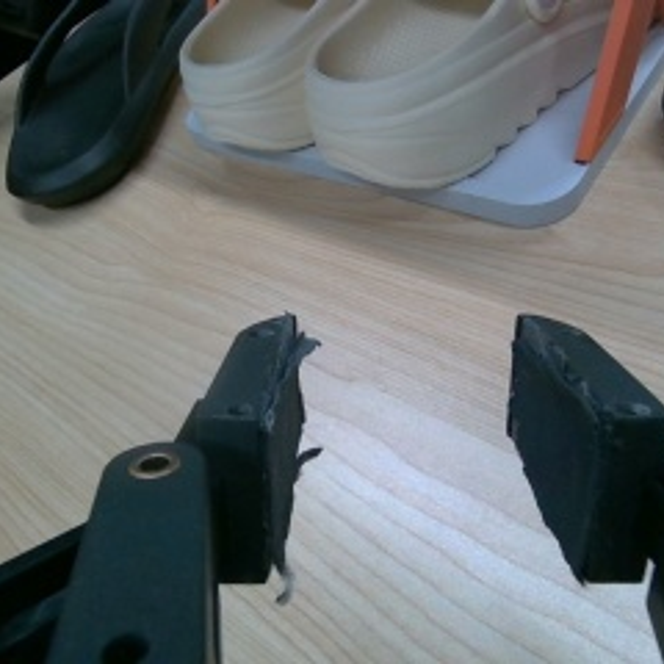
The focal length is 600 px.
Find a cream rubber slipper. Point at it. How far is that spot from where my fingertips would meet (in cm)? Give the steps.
Where the fingertips would meet: at (405, 366), depth ~ 11.2 cm
Cream rubber slipper: at (435, 73), depth ~ 23.0 cm
Ahead = object depth - fingertip depth = 23.0 - 11.2 = 11.8 cm
Right of the fingertips ~ 2.1 cm
Down from the fingertips ~ -10.5 cm
Straight-line distance = sqrt(ahead**2 + right**2 + down**2) = sqrt(11.8**2 + 2.1**2 + (-10.5)**2) = 15.9 cm
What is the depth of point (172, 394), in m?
0.249
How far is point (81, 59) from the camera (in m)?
0.431
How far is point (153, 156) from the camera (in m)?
0.369
